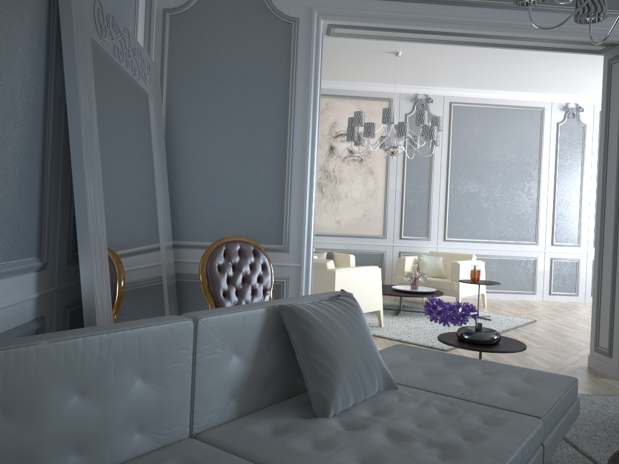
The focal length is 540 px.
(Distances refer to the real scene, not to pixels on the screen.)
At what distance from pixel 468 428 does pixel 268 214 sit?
78.7 inches

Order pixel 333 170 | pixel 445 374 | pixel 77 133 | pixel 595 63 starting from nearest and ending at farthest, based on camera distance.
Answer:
pixel 77 133, pixel 445 374, pixel 595 63, pixel 333 170

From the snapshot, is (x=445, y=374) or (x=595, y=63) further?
(x=595, y=63)

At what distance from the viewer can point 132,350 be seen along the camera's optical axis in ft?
4.10

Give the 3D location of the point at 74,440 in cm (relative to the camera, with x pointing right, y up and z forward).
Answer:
(-50, -47, 115)

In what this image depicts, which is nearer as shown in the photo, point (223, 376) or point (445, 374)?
point (223, 376)

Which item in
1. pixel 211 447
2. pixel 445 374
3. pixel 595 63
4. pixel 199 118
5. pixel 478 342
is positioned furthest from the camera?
pixel 595 63

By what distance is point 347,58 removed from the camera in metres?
5.90

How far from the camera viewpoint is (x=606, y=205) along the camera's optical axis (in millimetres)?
3660

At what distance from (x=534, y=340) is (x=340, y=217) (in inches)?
120

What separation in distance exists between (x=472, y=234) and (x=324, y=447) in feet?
20.1

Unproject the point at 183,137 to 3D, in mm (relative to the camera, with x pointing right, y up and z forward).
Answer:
(-765, 518, 3254)

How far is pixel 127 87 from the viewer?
8.04ft

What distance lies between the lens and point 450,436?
1470mm

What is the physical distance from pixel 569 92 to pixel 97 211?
22.0ft

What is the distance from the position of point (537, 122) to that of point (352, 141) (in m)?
3.05

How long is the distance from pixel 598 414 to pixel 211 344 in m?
2.28

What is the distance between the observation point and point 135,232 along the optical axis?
2.41 metres

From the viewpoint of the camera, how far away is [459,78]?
6.53 meters

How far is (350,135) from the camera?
18.2ft

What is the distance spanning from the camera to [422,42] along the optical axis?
3.65 m

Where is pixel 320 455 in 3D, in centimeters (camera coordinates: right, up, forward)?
(3, -57, 131)

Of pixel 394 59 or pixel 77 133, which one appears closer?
pixel 77 133
